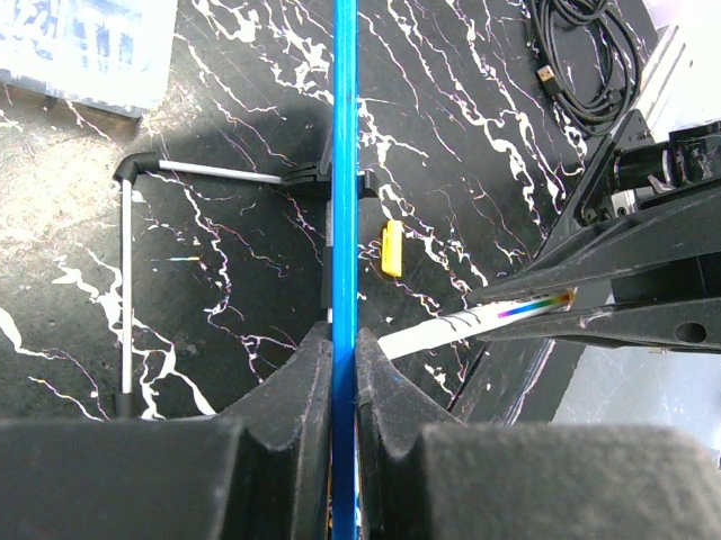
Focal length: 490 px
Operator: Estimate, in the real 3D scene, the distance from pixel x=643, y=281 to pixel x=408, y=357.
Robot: 215 millimetres
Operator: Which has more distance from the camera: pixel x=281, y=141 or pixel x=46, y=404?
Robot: Pixel x=281, y=141
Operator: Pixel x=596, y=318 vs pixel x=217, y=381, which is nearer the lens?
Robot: Pixel x=596, y=318
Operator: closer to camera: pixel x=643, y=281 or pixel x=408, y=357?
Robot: Pixel x=643, y=281
